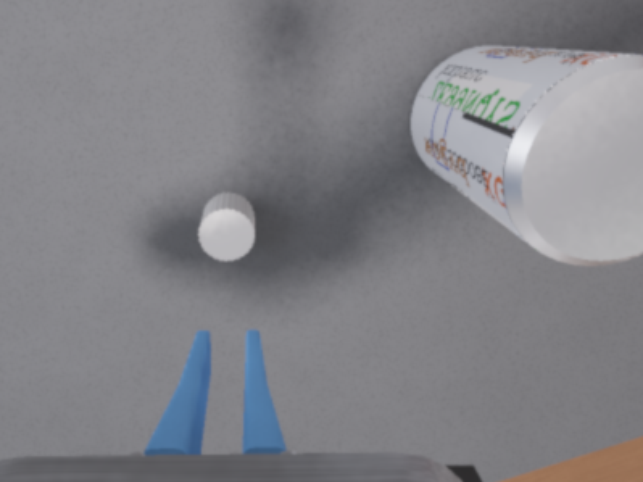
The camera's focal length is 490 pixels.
Please tell me the depth of the spot at pixel (174, 255) as seen from the camera. [cm] Round it. Tell me briefly.
Around 28 centimetres.
How far off is the cap at (228, 226) from whoever took this picture? [cm] Round it. Tell me briefly.
Roughly 25 centimetres.
Distance to the spot at pixel (284, 44) exceeds distance to the can at (572, 145) by how much? [cm] Round it. Tell me briefly.
The spot at pixel (284, 44) is farther by 7 centimetres.
